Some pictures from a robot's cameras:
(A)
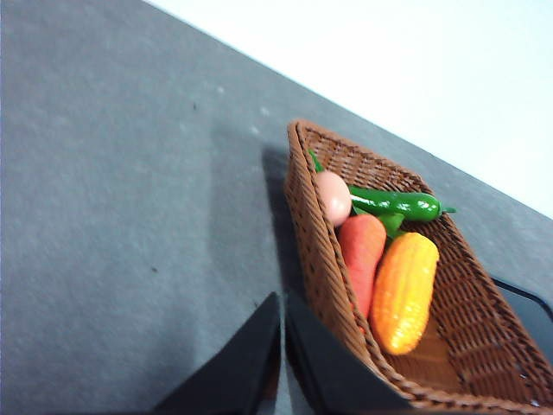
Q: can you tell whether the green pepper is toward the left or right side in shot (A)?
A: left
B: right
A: B
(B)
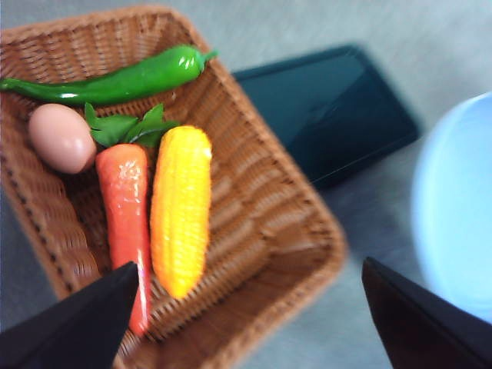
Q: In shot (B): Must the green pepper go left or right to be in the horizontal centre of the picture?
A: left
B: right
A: B
